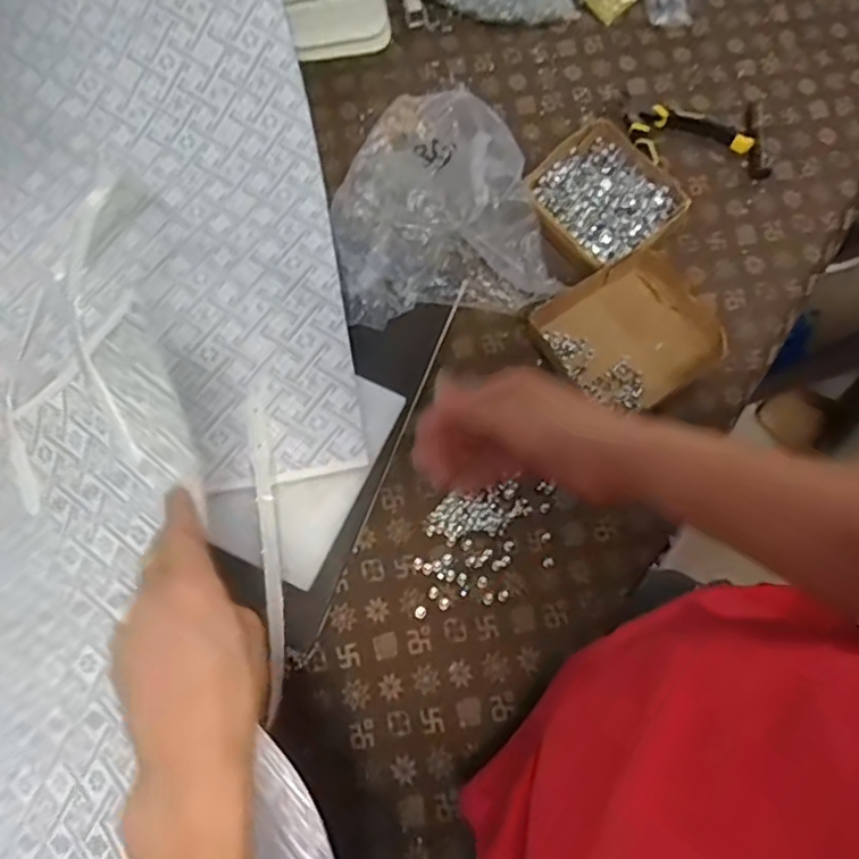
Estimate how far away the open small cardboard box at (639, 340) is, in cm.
65.2
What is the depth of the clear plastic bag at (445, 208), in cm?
68.4
